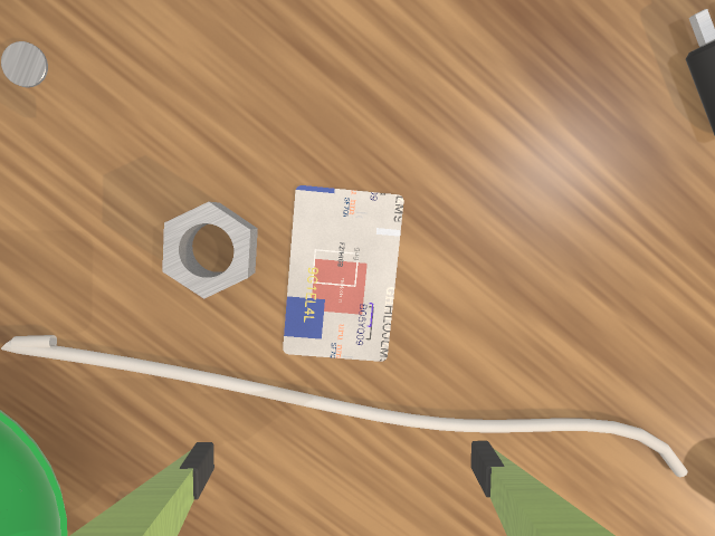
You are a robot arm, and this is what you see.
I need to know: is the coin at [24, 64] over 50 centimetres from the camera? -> no
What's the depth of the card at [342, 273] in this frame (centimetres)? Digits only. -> 23.6
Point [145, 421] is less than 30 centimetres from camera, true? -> yes
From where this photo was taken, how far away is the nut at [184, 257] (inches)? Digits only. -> 8.6
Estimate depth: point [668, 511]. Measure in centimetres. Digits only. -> 26.1
